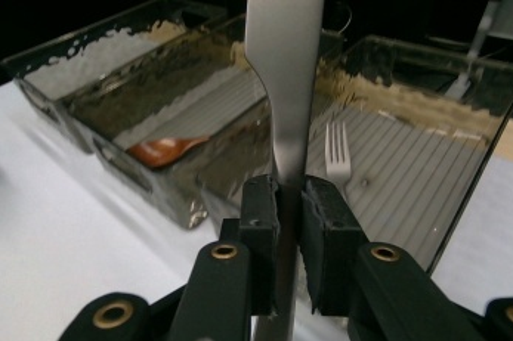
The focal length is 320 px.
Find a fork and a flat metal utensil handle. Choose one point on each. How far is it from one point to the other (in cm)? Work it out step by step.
Fork: at (337, 157), depth ≈ 31.7 cm
Flat metal utensil handle: at (284, 89), depth ≈ 8.7 cm
Difference in the image plane ≈ 7.4 cm
Depth difference = 31.7 - 8.7 = 23.0 cm
Total distance = sqrt(difference in the image plane^2 + depth difference^2) = sqrt(7.4^2 + 23.0^2) = 24.2 cm
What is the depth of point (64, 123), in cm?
34.8
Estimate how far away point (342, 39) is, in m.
0.349
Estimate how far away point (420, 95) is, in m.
0.336
